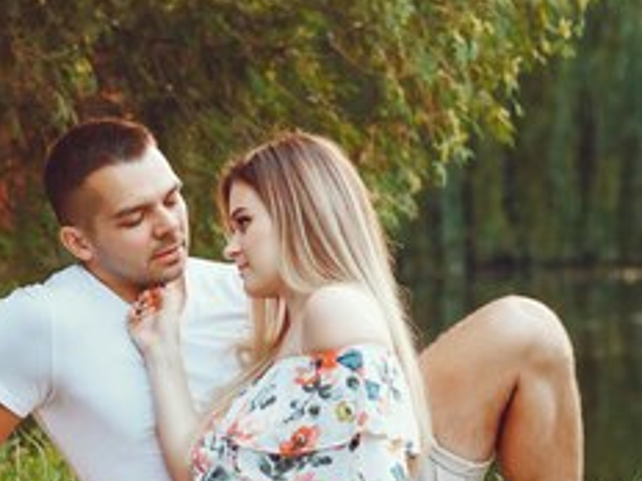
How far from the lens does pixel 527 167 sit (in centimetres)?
2545

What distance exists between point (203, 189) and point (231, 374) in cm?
422

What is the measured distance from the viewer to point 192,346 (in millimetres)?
5080

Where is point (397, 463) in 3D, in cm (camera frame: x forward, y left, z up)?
(458, -16, -47)

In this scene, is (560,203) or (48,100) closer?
(48,100)

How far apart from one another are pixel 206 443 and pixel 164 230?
0.55 meters

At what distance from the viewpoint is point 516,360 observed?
510cm

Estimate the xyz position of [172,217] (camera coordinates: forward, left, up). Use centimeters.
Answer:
(505, 35, 5)

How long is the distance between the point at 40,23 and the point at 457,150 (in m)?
2.14

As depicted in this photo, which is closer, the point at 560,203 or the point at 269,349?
the point at 269,349

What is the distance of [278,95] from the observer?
933 cm

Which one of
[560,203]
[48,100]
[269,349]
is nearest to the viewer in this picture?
[269,349]

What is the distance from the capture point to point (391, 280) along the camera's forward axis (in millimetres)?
4888

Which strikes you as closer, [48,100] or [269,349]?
[269,349]

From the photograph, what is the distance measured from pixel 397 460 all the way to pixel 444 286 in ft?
63.6

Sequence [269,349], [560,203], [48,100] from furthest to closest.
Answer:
[560,203] > [48,100] > [269,349]

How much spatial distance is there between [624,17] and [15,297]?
2103 centimetres

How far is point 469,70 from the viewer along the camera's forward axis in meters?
9.67

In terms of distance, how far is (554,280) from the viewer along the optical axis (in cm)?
2536

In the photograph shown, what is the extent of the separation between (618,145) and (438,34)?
16.6 meters

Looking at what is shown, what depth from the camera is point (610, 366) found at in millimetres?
17378

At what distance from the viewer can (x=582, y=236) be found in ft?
83.6

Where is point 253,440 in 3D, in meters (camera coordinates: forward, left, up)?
(4.65, 0.15, -0.43)
